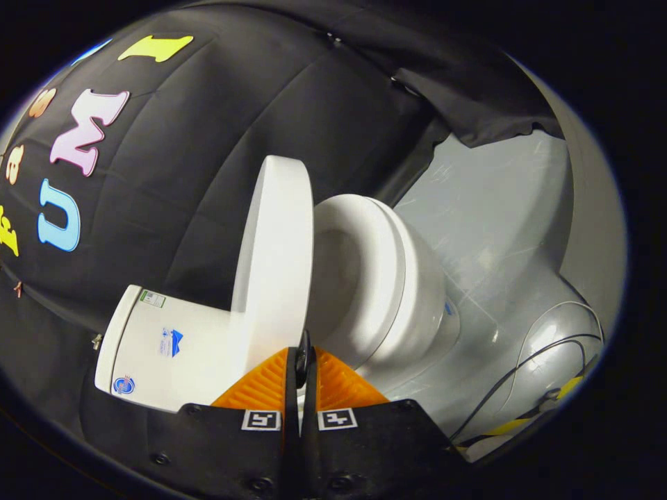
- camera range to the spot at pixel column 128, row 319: 296 millimeters
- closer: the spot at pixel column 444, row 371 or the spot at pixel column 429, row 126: the spot at pixel column 444, row 371
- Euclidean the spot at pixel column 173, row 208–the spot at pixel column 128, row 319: 440 millimeters
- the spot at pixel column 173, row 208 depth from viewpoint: 583 millimeters
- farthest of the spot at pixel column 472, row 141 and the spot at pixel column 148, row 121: the spot at pixel column 472, row 141
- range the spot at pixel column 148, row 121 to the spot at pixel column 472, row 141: 1097 millimeters
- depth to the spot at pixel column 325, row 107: 592 millimeters
